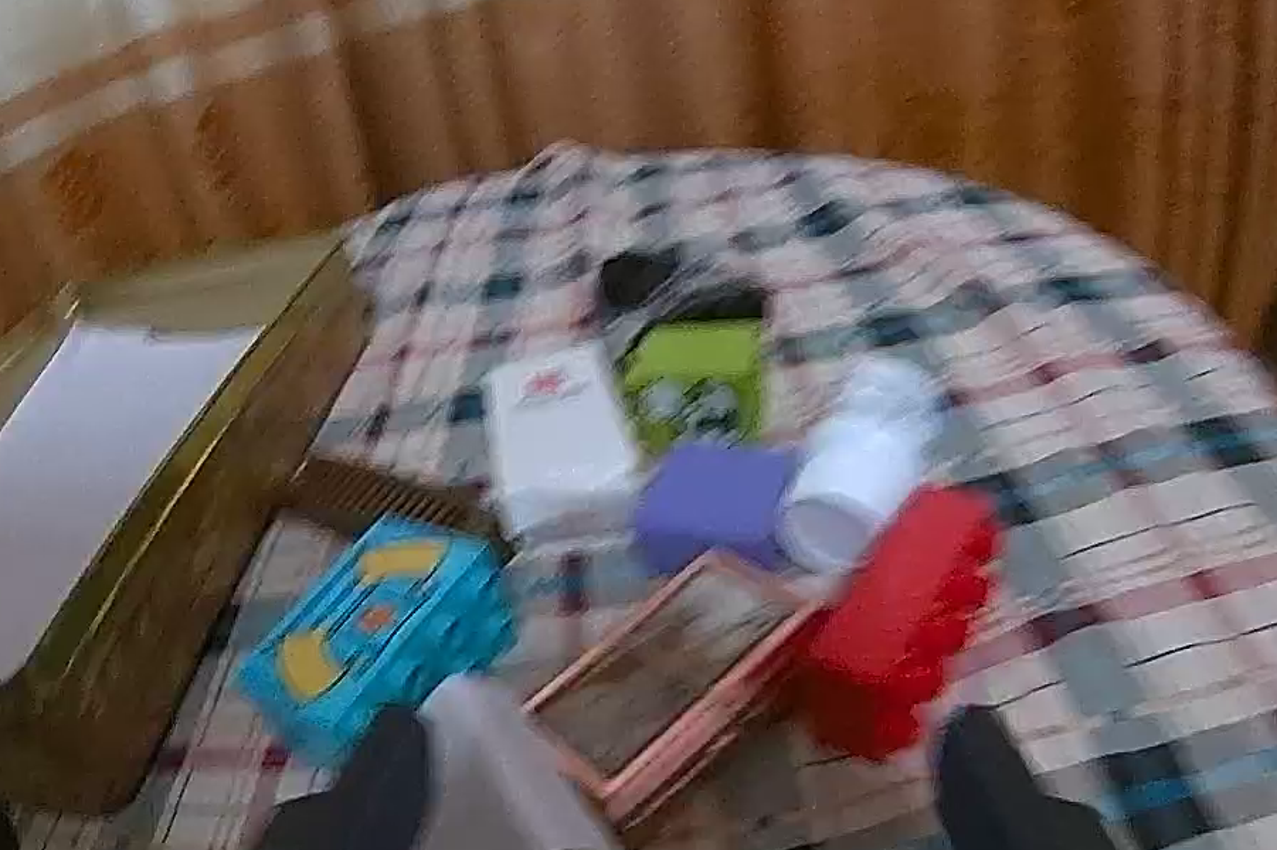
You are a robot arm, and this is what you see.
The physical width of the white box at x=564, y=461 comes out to 42 mm.
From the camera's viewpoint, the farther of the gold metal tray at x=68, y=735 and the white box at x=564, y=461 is the white box.
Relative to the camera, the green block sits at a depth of 268 mm.
